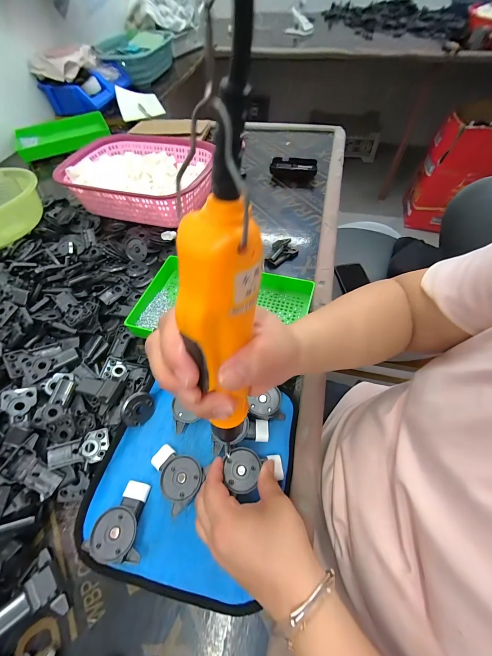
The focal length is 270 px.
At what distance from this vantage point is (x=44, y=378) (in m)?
0.344

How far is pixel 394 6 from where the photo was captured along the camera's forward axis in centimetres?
133.4

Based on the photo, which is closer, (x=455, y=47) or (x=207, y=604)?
(x=207, y=604)

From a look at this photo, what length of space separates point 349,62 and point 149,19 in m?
0.883

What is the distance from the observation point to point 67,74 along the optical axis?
0.799 metres

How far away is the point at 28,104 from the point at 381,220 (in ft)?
5.635

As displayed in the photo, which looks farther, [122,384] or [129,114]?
[129,114]

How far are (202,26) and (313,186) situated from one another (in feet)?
4.228

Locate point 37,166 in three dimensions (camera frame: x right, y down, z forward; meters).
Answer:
(-0.554, -0.429, 0.724)

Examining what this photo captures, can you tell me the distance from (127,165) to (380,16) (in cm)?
165.2

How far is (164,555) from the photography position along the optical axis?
0.271 meters

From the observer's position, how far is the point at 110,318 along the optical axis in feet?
1.403

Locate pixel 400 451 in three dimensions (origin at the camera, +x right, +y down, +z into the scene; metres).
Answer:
(0.139, 0.111, 0.246)

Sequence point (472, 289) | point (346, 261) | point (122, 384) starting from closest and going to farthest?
1. point (472, 289)
2. point (122, 384)
3. point (346, 261)

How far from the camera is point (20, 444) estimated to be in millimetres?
300

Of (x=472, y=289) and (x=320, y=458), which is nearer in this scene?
(x=472, y=289)

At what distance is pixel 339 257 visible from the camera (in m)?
0.736

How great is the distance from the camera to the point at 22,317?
35.8 cm

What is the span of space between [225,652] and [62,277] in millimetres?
473

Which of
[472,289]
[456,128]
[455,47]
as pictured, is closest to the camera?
[472,289]

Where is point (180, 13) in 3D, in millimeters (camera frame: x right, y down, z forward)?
(-279, -1330, 1153)

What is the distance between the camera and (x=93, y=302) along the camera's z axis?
1.329 feet

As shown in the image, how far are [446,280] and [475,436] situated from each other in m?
0.142
